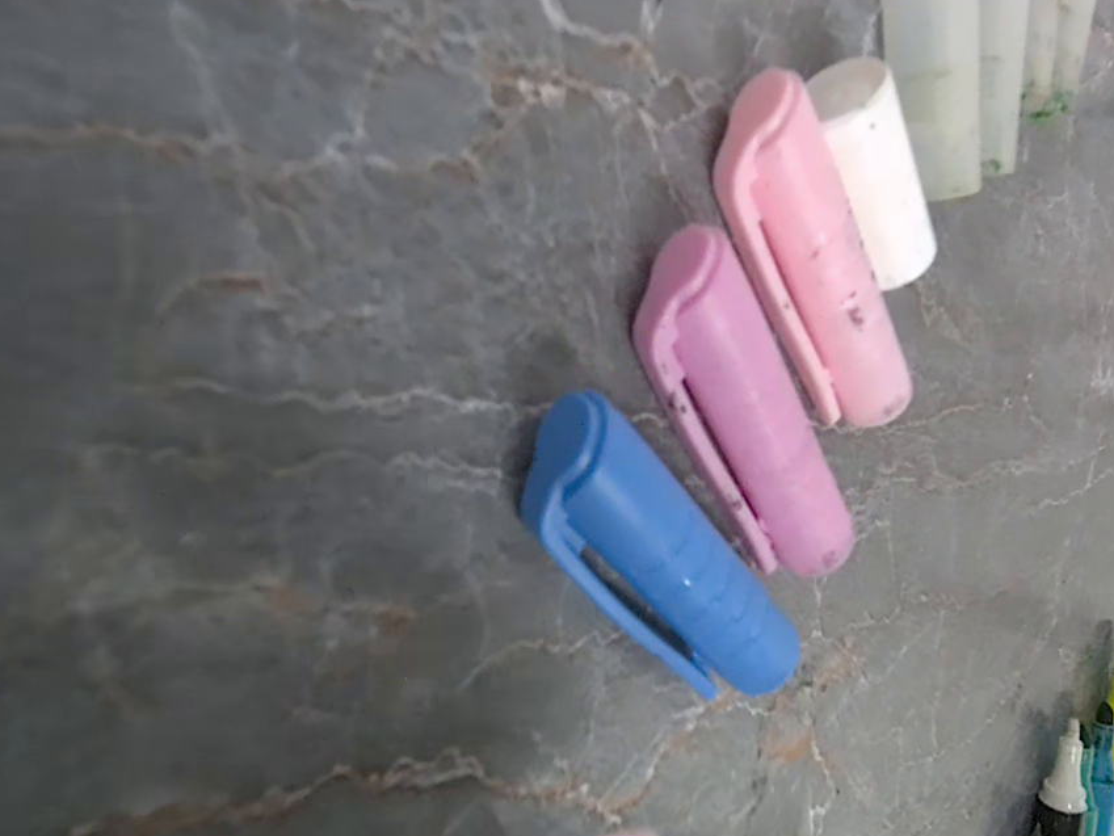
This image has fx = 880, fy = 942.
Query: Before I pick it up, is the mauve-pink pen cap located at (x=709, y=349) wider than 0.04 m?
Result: no
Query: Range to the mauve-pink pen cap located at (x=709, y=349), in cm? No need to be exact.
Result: 11 cm
